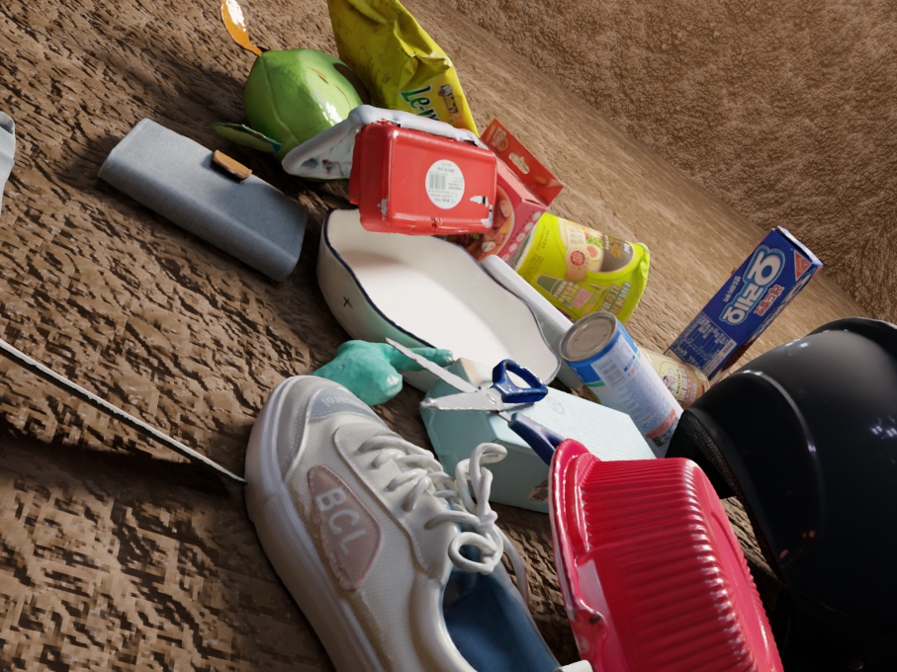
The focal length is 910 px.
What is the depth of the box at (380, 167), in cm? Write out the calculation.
Endpoints: (281, 161), (496, 198)
True size ~ 17.0 cm
Size in the image = sqrt((496 - 281)**2 + (198 - 161)**2) = 218 px
Distance = focal length * true size / size in the image = 910 * 17.0 / 218 = 71.0 cm
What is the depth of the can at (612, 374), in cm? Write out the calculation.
Endpoints: (574, 322), (671, 437)
True size ~ 12.3 cm
Size in the image = sqrt((671 - 574)**2 + (437 - 322)**2) = 150 px
Distance = focal length * true size / size in the image = 910 * 12.3 / 150 = 74.6 cm
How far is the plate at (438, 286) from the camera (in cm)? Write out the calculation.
Endpoints: (316, 275), (558, 358)
True size ~ 19.2 cm
Size in the image = sqrt((558 - 316)**2 + (358 - 275)**2) = 256 px
Distance = focal length * true size / size in the image = 910 * 19.2 / 256 = 68.2 cm
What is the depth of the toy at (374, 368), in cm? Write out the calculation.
Endpoints: (312, 373), (453, 357)
True size ~ 8.5 cm
Size in the image = sqrt((453 - 312)**2 + (373 - 357)**2) = 142 px
Distance = focal length * true size / size in the image = 910 * 8.5 / 142 = 54.5 cm
